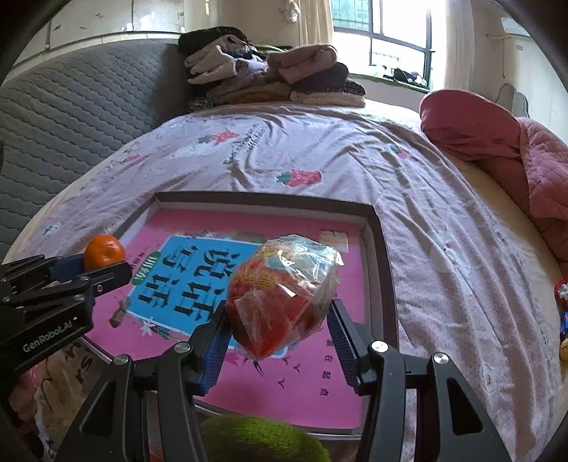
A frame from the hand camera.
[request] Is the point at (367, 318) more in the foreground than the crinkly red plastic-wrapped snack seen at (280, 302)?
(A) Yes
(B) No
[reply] (B)
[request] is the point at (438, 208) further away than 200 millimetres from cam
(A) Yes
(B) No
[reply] (A)
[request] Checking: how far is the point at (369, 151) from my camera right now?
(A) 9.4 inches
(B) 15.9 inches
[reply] (B)
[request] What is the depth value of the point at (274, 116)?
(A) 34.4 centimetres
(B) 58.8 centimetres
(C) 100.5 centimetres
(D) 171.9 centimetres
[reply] (B)
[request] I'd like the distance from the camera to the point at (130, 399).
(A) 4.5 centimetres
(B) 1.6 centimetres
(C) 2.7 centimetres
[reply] (A)
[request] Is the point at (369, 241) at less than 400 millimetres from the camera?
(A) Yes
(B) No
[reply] (A)
